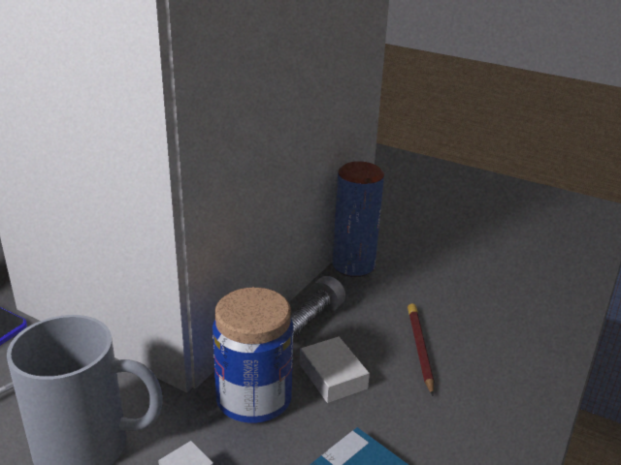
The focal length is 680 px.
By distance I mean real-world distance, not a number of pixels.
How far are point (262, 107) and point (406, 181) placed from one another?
1.592 feet

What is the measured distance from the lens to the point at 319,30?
0.662 m

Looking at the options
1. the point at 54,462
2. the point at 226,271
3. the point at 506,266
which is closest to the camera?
the point at 54,462

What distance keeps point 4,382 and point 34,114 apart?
10.19 inches

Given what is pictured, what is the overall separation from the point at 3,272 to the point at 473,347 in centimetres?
54.8

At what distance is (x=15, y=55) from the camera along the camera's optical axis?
570mm

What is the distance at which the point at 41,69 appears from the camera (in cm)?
56.1

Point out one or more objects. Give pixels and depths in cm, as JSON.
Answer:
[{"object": "can", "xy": [357, 218], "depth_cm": 78.2}, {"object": "bolt", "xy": [320, 301], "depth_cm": 74.2}, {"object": "jar", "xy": [253, 355], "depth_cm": 57.4}, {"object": "mug", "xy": [77, 399], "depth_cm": 52.3}]

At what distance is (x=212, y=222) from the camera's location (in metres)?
0.600

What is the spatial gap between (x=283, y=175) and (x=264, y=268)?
0.326 ft

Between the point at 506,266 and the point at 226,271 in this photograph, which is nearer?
the point at 226,271

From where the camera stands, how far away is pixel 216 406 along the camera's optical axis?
2.098ft

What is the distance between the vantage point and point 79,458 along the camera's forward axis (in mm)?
553

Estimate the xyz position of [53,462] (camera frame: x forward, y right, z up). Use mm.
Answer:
(552, -205, -184)

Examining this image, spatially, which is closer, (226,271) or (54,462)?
(54,462)

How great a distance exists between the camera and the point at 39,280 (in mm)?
705

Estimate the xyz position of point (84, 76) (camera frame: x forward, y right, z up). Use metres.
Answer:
(0.537, -0.176, 0.122)

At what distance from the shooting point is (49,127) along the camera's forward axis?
58.8 cm
